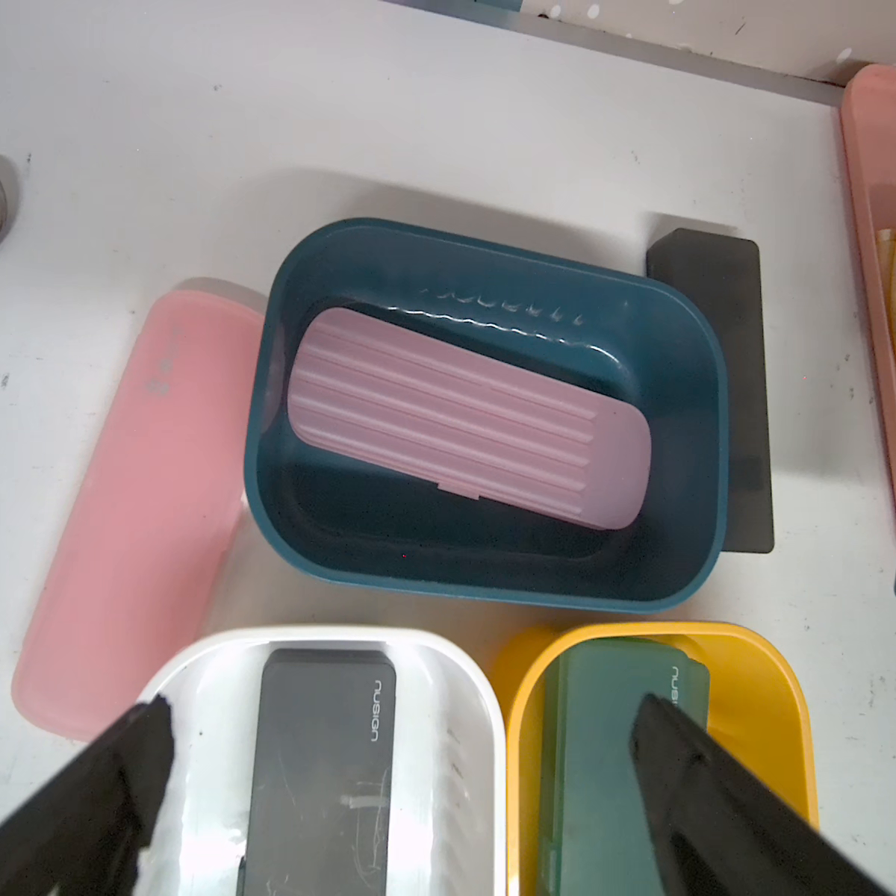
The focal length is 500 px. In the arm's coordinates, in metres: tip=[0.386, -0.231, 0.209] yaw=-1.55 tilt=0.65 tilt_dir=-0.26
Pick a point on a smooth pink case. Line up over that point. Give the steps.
Smooth pink case: at (121, 611)
Where the gripper would land: (331, 588)
Error right in the picture ≈ -0.106 m
Error up in the picture ≈ -0.007 m
Picture right, in the arm's axes = (cos(yaw), sin(yaw)) = (cos(-1.55), sin(-1.55)) = (0.021, -1.000)
Picture up, in the arm's axes = (-sin(yaw), cos(yaw)) = (1.000, 0.021)
Move = error right × picture right + error up × picture up = -0.106 × (0.021, -1.000) + (-0.007) × (1.000, 0.021) = (-0.009, 0.106) m
Goal = tip + move = (0.386, -0.231) + (-0.009, 0.106) = (0.377, -0.125) m
Length of the move = √((-0.009)² + 0.106²) = 0.106 m
Lined up before moving (within 0.02 m)? 0.106 ≥ 0.02, so no
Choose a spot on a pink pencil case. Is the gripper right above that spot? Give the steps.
Pink pencil case: at (399, 399)
Where the gripper would land: (331, 588)
Error right in the picture ≈ 0.033 m
Error up in the picture ≈ 0.097 m
Picture right, in the arm's axes = (cos(yaw), sin(yaw)) = (cos(-1.55), sin(-1.55)) = (0.021, -1.000)
Picture up, in the arm's axes = (-sin(yaw), cos(yaw)) = (1.000, 0.021)
Move = error right × picture right + error up × picture up = 0.033 × (0.021, -1.000) + 0.097 × (1.000, 0.021) = (0.098, -0.031) m
Goal = tip + move = (0.386, -0.231) + (0.098, -0.031) = (0.484, -0.262) m
Length of the move = √(0.098² + (-0.031)²) = 0.103 m
Lined up (within 0.02 m)? 0.103 ≥ 0.02, so no
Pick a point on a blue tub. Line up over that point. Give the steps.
Blue tub: at (608, 331)
Where the gripper would land: (331, 588)
Error right in the picture ≈ 0.163 m
Error up in the picture ≈ 0.143 m
Picture right, in the arm's axes = (cos(yaw), sin(yaw)) = (cos(-1.55), sin(-1.55)) = (0.021, -1.000)
Picture up, in the arm's axes = (-sin(yaw), cos(yaw)) = (1.000, 0.021)
Move = error right × picture right + error up × picture up = 0.163 × (0.021, -1.000) + 0.143 × (1.000, 0.021) = (0.146, -0.160) m
Goal = tip + move = (0.386, -0.231) + (0.146, -0.160) = (0.532, -0.391) m
Length of the move = √(0.146² + (-0.160)²) = 0.217 m
Lined up before moving (within 0.02 m)? 0.217 ≥ 0.02, so no
